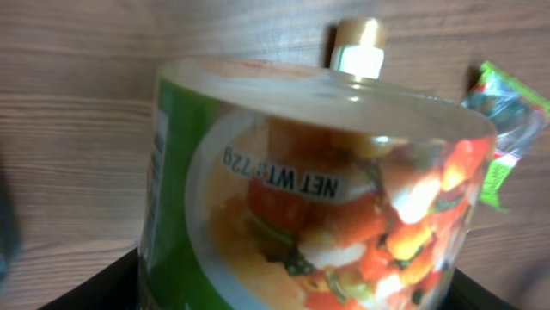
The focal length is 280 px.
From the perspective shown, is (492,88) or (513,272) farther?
(513,272)

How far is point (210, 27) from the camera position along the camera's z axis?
0.267m

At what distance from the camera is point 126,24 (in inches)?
10.00

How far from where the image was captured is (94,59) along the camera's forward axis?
0.258m

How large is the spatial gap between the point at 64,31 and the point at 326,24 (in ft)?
0.804

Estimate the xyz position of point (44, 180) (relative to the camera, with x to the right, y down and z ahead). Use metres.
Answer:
(-0.239, 0.025, 0.284)

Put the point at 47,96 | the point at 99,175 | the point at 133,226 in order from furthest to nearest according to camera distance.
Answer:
1. the point at 133,226
2. the point at 99,175
3. the point at 47,96

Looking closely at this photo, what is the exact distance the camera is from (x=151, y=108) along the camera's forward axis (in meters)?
0.281

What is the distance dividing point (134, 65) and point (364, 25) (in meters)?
0.218

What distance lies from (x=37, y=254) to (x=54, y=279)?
3.7 cm

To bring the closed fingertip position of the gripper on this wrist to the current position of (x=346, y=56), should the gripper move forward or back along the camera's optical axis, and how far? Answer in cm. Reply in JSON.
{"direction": "forward", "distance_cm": 16.0}

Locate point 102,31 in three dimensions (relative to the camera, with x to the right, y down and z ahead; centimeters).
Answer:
(-15.8, -11.3, 25.2)

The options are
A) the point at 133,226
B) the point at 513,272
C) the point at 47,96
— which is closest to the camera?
the point at 47,96

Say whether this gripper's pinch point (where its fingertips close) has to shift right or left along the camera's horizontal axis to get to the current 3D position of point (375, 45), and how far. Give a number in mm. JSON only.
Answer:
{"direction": "right", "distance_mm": 92}

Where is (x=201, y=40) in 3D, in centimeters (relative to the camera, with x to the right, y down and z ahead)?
(-7.2, -11.2, 26.9)

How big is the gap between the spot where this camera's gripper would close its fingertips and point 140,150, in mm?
246

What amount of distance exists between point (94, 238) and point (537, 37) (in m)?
0.570

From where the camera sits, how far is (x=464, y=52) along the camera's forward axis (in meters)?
0.321

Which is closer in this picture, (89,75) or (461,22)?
(89,75)

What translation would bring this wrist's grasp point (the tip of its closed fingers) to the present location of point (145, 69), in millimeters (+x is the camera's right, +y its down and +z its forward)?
(-125, -117, 173)

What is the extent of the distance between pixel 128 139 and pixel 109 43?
3.61 inches

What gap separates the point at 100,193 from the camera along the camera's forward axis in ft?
0.980

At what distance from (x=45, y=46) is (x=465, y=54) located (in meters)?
0.434

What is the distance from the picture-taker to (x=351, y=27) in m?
0.252

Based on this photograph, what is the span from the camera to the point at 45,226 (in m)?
0.300

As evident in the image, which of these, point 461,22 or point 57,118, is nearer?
point 57,118

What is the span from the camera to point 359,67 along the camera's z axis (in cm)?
25.5
